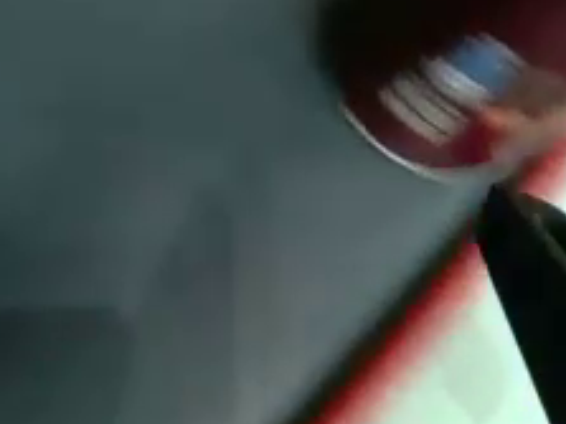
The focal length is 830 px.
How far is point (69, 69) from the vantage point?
0.675ft

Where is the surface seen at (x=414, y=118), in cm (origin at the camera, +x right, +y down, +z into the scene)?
(3.1, -2.3, 21.8)

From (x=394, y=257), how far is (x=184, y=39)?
79mm

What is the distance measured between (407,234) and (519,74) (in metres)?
0.054

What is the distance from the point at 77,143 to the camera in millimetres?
200

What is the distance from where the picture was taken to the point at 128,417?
0.185m

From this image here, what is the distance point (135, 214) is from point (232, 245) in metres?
0.025

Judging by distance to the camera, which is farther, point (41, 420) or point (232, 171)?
point (232, 171)

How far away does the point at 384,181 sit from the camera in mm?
233

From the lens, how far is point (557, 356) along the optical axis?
115mm

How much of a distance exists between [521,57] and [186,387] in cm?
10.1

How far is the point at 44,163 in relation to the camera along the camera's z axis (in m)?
0.195

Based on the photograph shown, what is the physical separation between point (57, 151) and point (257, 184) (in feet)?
0.171

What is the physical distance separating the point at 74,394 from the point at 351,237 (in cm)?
8.3

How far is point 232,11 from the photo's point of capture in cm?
23.0

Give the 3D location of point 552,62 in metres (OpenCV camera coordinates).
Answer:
(0.053, -0.030, 0.187)

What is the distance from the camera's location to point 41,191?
19.3cm

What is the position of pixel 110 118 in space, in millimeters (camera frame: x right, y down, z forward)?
(-43, -23, 206)

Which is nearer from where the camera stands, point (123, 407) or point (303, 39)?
point (123, 407)

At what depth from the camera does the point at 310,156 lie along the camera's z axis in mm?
226
